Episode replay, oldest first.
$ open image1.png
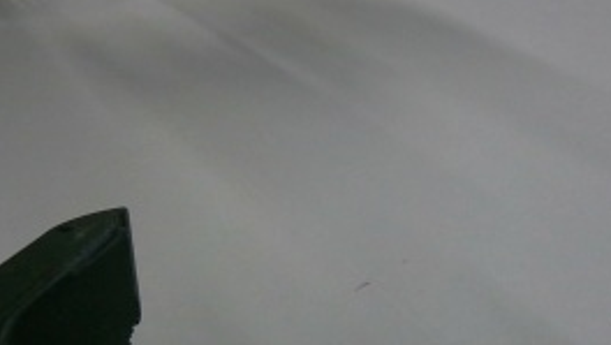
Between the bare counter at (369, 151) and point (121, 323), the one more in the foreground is point (121, 323).
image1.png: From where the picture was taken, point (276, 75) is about 290 mm away.
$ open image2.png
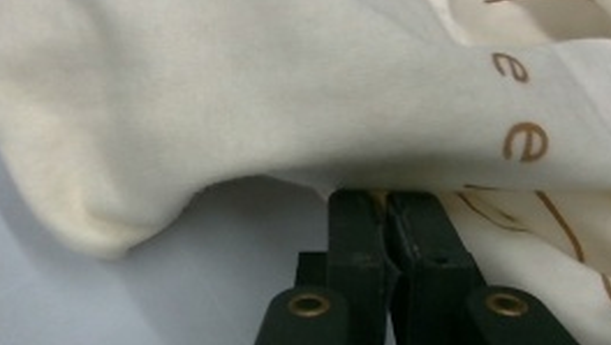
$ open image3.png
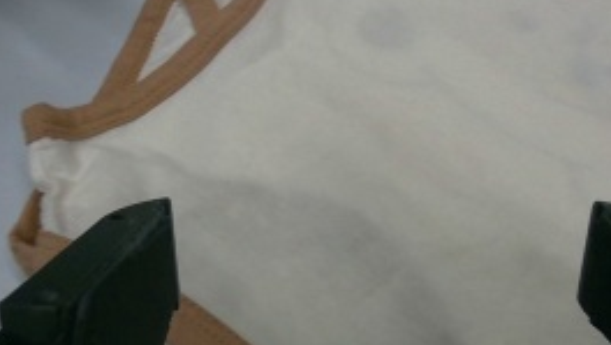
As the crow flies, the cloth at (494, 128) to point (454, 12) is 58 mm.
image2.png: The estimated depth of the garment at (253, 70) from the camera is 86 mm.
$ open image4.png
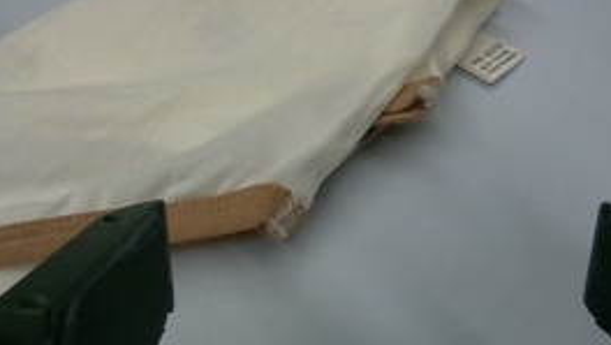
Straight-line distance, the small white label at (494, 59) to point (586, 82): 32 mm.
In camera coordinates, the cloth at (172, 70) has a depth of 204 mm.
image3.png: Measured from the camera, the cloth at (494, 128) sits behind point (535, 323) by 36 mm.
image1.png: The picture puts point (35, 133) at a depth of 259 mm.
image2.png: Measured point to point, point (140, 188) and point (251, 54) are 31 mm apart.
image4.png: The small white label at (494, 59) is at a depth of 177 mm.
